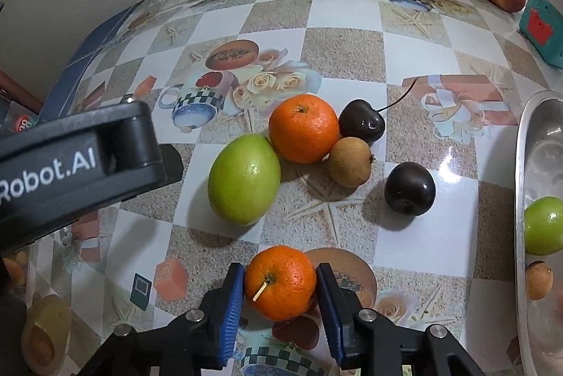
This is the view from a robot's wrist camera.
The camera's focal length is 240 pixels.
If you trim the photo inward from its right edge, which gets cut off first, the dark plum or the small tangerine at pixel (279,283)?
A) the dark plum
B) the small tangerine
A
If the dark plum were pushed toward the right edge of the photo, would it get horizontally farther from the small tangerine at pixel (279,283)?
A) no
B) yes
B
